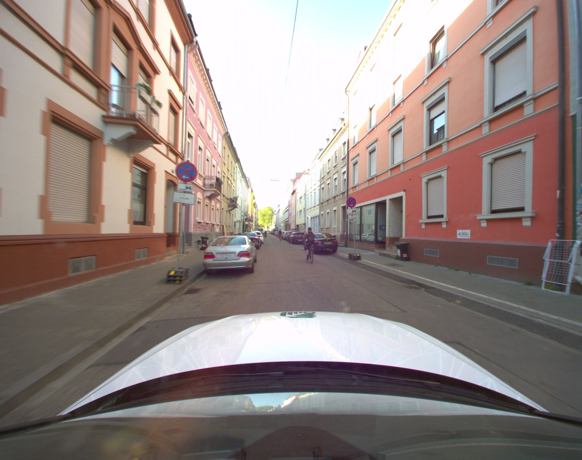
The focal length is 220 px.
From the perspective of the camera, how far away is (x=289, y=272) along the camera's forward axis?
26.5ft

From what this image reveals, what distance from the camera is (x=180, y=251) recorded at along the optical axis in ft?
38.2

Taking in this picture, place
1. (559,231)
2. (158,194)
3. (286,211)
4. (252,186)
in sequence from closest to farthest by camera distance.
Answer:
(559,231)
(158,194)
(252,186)
(286,211)

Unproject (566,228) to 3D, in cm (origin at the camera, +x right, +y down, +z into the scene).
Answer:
(675, -2, 542)

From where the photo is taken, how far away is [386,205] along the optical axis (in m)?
13.3

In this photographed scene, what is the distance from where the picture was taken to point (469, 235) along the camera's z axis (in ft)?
26.0

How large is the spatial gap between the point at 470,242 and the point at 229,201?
25.5 meters

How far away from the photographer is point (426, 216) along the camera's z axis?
1013 centimetres

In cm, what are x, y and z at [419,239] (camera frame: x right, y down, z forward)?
(590, 49, 1036)

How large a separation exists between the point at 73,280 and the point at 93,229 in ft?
4.48

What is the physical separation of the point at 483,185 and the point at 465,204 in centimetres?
85

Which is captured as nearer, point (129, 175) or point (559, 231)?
point (559, 231)

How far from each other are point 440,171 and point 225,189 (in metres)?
21.8

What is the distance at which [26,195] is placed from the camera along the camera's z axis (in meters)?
4.16

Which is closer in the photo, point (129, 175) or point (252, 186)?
point (129, 175)

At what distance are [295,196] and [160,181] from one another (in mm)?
43328

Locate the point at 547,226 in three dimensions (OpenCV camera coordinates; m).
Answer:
(6.69, -0.07, 5.76)

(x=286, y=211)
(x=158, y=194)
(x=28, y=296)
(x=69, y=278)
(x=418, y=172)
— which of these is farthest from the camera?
(x=286, y=211)

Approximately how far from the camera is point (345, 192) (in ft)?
66.6

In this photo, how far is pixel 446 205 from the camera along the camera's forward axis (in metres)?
8.98

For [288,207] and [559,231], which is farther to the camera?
[288,207]

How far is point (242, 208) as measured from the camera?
44995 millimetres

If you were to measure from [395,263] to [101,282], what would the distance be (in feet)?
35.5
